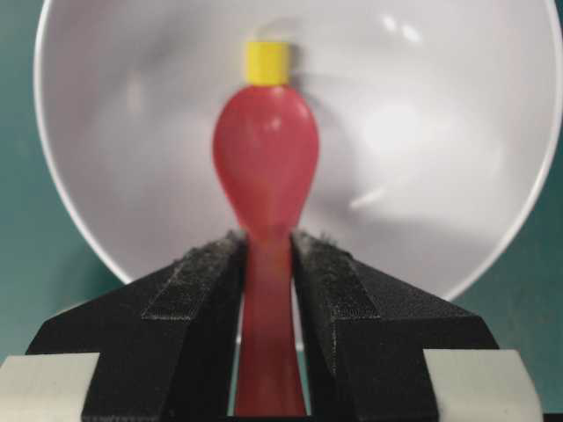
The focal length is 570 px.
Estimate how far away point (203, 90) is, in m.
0.221
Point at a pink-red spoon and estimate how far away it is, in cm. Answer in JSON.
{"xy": [264, 149], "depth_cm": 18.6}
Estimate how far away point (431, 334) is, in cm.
8.4
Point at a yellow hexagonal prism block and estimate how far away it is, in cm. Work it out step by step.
Location: (266, 62)
Edge pixels: (244, 64), (289, 64)
Apparent size = 289 - 244 = 45 px
Real size ≈ 1.6 cm
Distance from the camera = focal length × real size / apparent size = 570 × 1.6 / 45 = 20.3 cm
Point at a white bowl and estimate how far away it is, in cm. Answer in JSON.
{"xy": [440, 176], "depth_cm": 20.9}
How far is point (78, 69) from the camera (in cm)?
18.7
